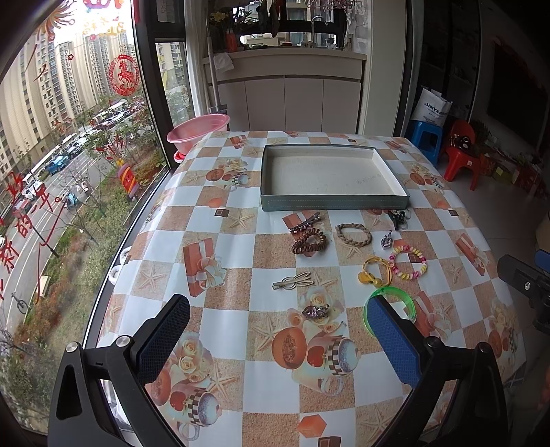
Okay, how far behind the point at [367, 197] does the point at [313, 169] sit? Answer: 11.4 cm
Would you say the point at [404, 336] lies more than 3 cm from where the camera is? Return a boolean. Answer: true
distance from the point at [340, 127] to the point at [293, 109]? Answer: 40.7 cm
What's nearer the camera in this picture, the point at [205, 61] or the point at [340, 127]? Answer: the point at [205, 61]
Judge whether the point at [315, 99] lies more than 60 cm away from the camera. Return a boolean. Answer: true
